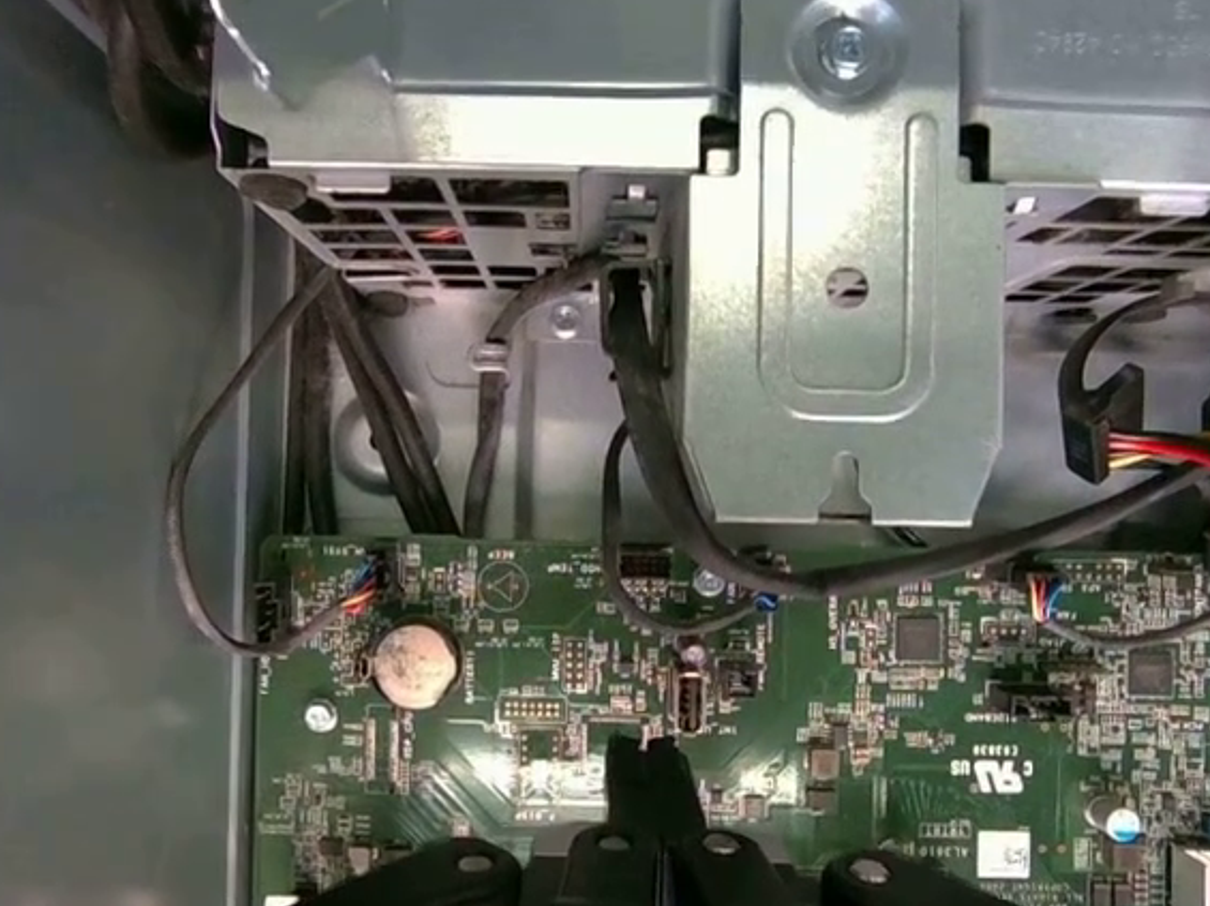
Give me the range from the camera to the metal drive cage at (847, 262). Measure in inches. 5.1 inches.
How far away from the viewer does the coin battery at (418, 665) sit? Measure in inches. 8.0 inches.
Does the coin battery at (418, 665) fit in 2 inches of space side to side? Yes.
